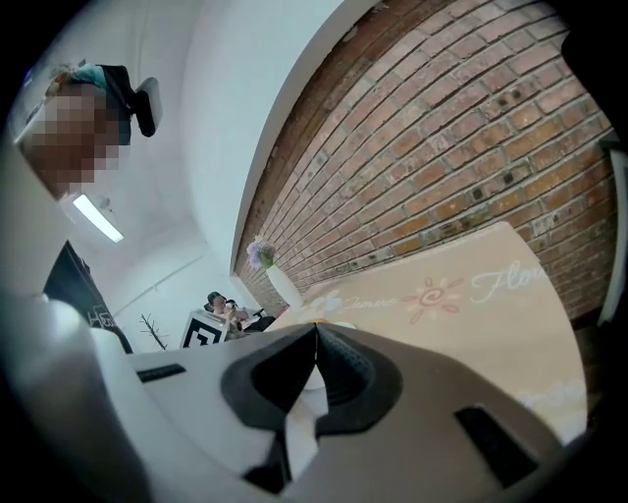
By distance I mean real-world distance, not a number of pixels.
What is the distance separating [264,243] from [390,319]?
0.500 meters

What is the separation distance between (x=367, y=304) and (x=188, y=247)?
3.924 m

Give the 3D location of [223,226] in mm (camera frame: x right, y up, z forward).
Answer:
(-1001, 270, 1456)

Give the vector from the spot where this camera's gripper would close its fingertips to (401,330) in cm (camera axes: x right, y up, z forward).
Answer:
(14.5, -7.4, 9.4)

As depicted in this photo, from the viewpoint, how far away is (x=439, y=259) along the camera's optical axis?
0.277 metres

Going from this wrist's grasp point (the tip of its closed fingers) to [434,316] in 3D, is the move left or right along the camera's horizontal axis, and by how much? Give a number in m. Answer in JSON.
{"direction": "right", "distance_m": 0.186}

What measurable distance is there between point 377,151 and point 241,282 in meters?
3.370

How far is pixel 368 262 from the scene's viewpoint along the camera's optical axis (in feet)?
2.199

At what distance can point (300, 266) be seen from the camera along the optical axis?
3.554 ft

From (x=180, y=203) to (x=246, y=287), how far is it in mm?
2321

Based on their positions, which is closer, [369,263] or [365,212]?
[365,212]

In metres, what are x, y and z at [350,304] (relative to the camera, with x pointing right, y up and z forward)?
(0.097, -0.143, 0.383)

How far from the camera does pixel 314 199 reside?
2.275 ft

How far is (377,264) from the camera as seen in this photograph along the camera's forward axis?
2.102 ft

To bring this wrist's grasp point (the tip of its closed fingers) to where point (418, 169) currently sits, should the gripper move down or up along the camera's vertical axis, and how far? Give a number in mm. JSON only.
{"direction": "up", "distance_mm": 304}

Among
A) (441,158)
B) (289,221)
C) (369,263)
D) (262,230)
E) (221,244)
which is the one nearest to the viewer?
(441,158)

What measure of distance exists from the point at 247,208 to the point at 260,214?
10.8 centimetres

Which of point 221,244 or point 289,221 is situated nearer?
point 289,221

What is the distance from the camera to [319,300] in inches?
21.79

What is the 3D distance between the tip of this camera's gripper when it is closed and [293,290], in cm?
53.1

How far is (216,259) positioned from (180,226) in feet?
4.130

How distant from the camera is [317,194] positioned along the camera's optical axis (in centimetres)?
66.5

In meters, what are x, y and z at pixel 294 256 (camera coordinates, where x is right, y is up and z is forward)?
(-0.148, -0.042, 1.075)

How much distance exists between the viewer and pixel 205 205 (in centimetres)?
163.8

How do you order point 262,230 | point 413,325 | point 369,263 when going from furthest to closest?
1. point 262,230
2. point 369,263
3. point 413,325

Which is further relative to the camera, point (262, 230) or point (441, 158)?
point (262, 230)

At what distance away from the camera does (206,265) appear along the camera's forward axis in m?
2.929
